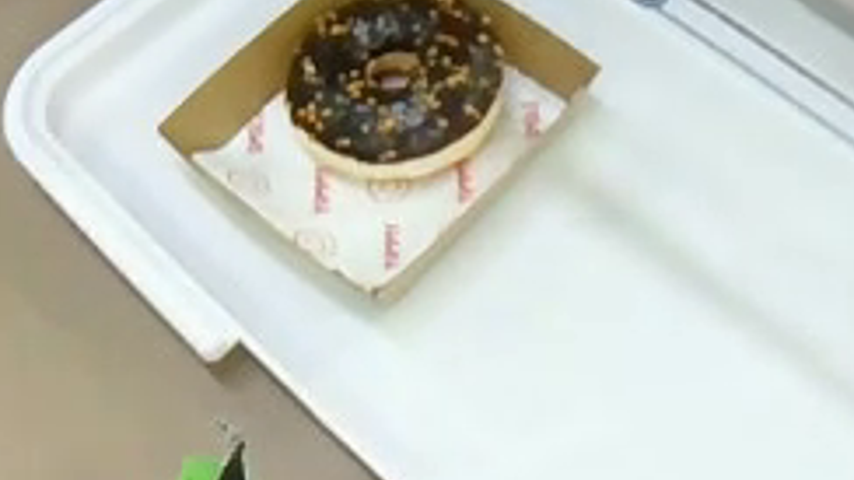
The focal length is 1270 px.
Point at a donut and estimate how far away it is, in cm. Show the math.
Pixel: (400, 71)
Opposite edges: (288, 82), (502, 82)
Span in the image = 502 − 288 = 214 px
Physical span ≈ 9.2 cm
Depth = focal length × physical span ÷ span in the image = 1270 × 9.2 ÷ 214 = 54.6 cm
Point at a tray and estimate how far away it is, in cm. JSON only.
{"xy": [663, 429], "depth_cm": 47.1}
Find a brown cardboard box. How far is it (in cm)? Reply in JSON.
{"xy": [218, 106], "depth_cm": 53.2}
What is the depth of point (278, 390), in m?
0.485
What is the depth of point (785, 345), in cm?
49.1
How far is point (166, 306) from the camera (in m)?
0.477
